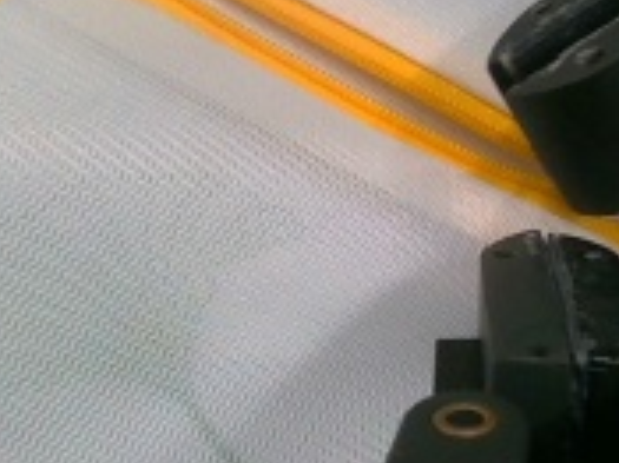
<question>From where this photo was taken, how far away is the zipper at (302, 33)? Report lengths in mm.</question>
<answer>The zipper at (302, 33) sits about 132 millimeters away.</answer>
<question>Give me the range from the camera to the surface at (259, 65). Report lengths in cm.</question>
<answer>It's roughly 12.7 centimeters from the lens.</answer>
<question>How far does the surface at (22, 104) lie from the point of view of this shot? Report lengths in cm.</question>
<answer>Roughly 11.5 centimeters.</answer>
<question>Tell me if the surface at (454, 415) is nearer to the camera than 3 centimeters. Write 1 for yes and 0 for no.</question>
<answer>0</answer>
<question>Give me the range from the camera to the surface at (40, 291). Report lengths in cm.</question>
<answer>Estimated at 10.1 centimeters.</answer>
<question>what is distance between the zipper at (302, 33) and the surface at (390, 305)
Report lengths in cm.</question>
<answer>Roughly 5.1 centimeters.</answer>
